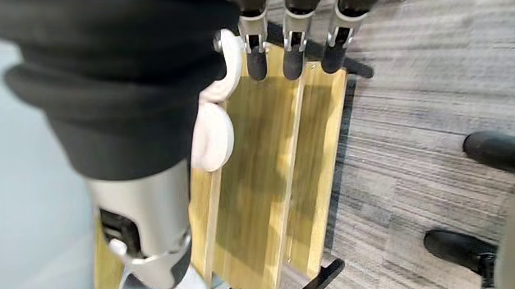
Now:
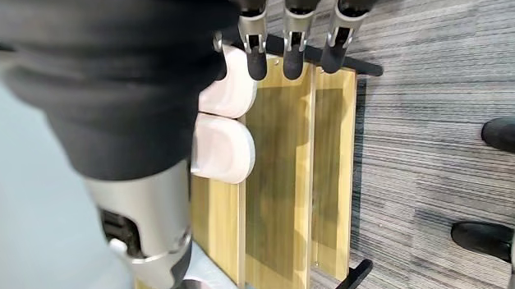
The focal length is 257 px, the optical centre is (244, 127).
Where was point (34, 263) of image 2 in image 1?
out of view
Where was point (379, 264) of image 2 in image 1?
[350, 265]
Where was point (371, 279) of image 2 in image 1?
[342, 279]
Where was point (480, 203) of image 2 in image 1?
[455, 213]
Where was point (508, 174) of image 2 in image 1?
[485, 187]
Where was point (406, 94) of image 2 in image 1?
[393, 98]
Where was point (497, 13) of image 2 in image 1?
[491, 26]
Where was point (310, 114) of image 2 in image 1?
[296, 108]
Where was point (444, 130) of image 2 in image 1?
[427, 138]
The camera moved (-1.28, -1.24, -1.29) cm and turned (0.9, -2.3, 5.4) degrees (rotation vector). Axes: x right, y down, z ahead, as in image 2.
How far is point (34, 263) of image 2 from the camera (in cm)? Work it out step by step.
Match in image 1: out of view, so can't triangulate
Estimated depth ≈ 39.9 cm
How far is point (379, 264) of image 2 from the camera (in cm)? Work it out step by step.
Match in image 1: (350, 265)
Lens distortion: small
Corrected for the turn = (350, 265) rotated by (-0.9, 2.3, -5.4) degrees = (376, 261)
Disparity in x = 376 - 379 = -3 px, too small to triangulate
Estimated depth ≈ 67.1 cm
